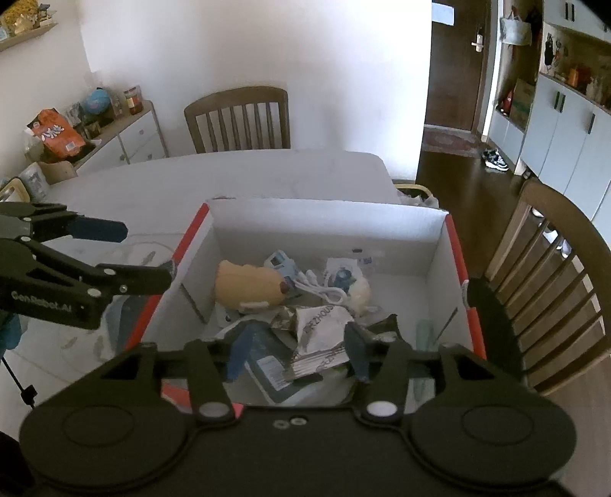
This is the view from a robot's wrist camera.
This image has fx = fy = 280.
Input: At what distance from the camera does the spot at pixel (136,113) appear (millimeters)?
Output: 1079
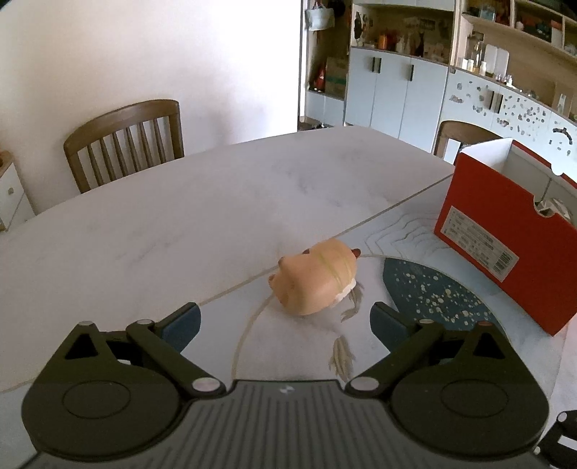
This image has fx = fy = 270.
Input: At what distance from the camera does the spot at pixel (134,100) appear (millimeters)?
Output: 784
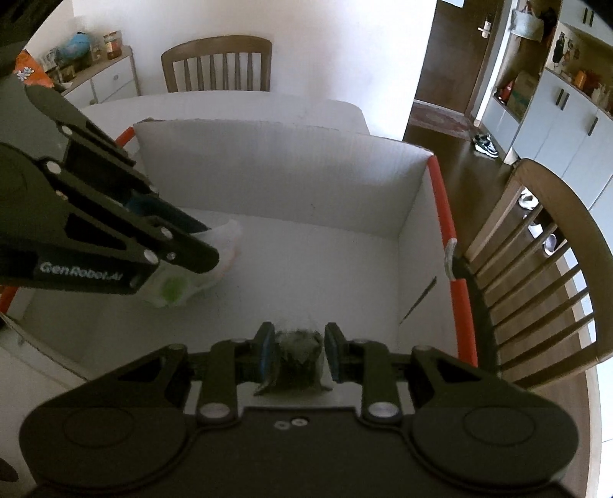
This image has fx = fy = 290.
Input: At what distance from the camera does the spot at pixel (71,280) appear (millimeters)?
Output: 64
